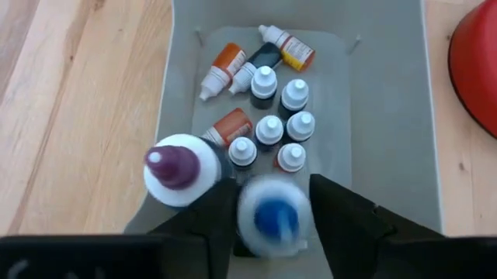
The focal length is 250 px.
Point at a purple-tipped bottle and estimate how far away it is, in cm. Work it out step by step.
Location: (172, 161)
Opposite edges: (149, 167), (199, 167)
Size in the image = 199 - 149 = 50 px
Actual size: about 1.9 cm
Depth = focal length * actual size / size in the image = 250 * 1.9 / 50 = 9.5 cm
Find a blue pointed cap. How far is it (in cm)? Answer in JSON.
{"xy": [276, 215], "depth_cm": 9.1}
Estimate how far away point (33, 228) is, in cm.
17.9
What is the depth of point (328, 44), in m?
0.205
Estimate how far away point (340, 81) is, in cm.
19.8
